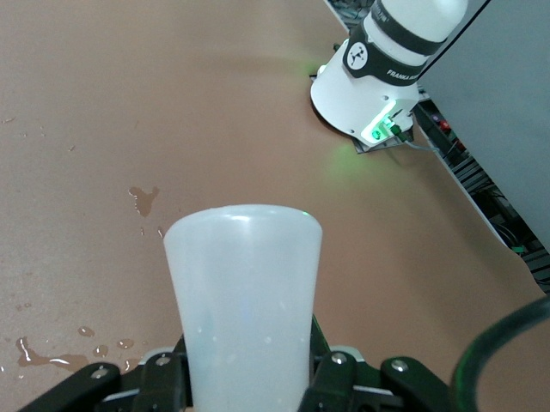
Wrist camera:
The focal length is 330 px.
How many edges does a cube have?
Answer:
12 edges
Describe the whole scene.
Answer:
A gripper at the bottom of the view is at a whitish, translucent cup above a brown surface with scattered drops of liquid. A white robot arm base with dark bands and a glowing green light stands at the far side. Electronics and cables are partly visible beyond the edge of the surface.
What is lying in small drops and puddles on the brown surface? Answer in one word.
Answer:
Liquid
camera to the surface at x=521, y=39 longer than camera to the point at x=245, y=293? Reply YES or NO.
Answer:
YES
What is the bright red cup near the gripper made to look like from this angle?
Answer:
The cup isn't red; it is a translucent white cup that looks upside down.
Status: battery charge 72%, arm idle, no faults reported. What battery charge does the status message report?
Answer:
72%
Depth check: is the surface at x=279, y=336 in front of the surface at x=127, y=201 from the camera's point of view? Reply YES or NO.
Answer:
YES
